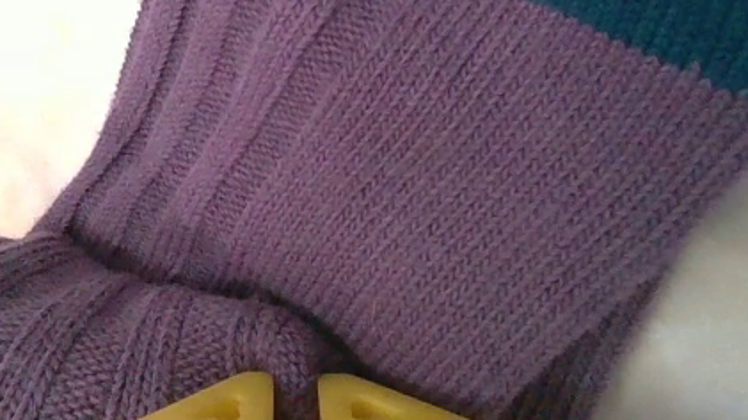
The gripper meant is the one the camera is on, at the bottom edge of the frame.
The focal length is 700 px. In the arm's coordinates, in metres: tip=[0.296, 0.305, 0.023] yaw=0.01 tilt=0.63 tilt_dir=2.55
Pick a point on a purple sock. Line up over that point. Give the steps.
Purple sock: at (432, 120)
Spot straight below the gripper: (347, 367)
Offset right in the picture: about 0.018 m
Offset up in the picture: about 0.039 m
Picture right, in the arm's axes = (cos(yaw), sin(yaw)) = (cos(0.01), sin(0.01)) = (1.000, 0.010)
Picture up, in the arm's axes = (-sin(yaw), cos(yaw)) = (-0.010, 1.000)
Move = offset right * picture right + offset up * picture up = 0.018 * (1.000, 0.010) + 0.039 * (-0.010, 1.000) = (0.018, 0.039) m
New position = tip + move = (0.296, 0.305) + (0.018, 0.039) = (0.314, 0.344) m
Length of the move = sqrt(0.018^2 + 0.039^2) = 0.043 m
Already lined up (within 0.02 m)? 0.043 >= 0.02, so no
